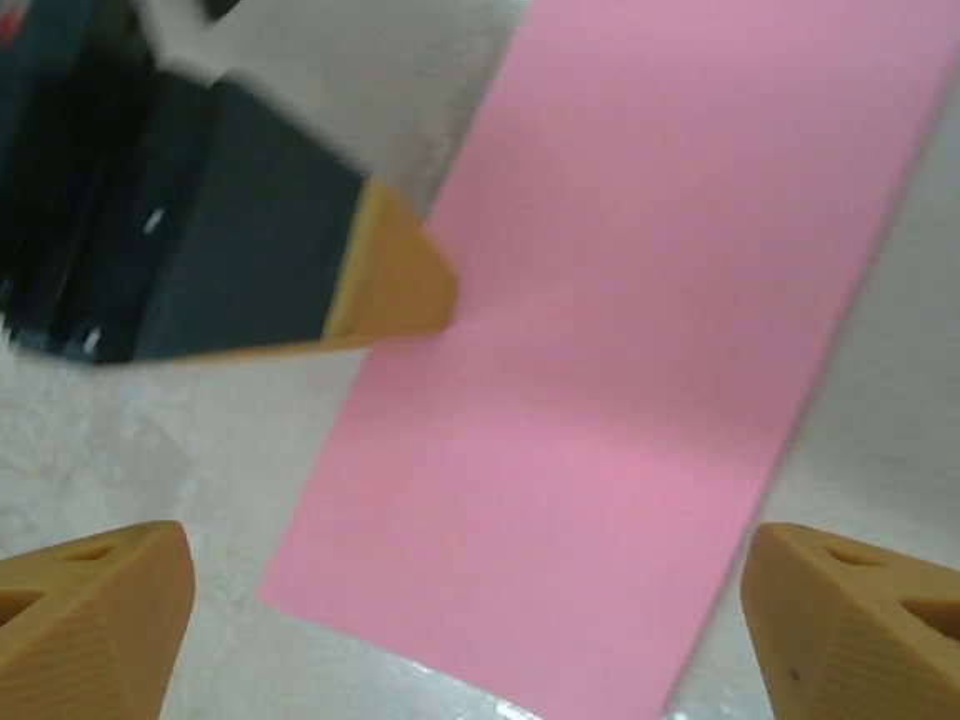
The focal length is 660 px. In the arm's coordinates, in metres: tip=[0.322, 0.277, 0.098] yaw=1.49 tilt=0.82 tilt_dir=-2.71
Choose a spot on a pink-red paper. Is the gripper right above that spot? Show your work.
Pink-red paper: pixel (687, 160)
Going straight down, the gripper lands at: (625, 514)
Error right in the picture ≈ 0.023 m
Error up in the picture ≈ 0.091 m
Picture right, in the arm's axes = (cos(yaw), sin(yaw)) = (cos(1.49), sin(1.49)) = (0.081, 0.997)
Picture up, in the arm's axes = (-sin(yaw), cos(yaw)) = (-0.997, 0.081)
Move = error right * picture right + error up * picture up = 0.023 * (0.081, 0.997) + 0.091 * (-0.997, 0.081) = (-0.089, 0.030) m
Goal = tip + move = (0.322, 0.277) + (-0.089, 0.030) = (0.233, 0.307) m
Distance to move = sqrt((-0.089)^2 + 0.030^2) = 0.094 m
Lined up (within 0.02 m)? 0.094 >= 0.02, so no
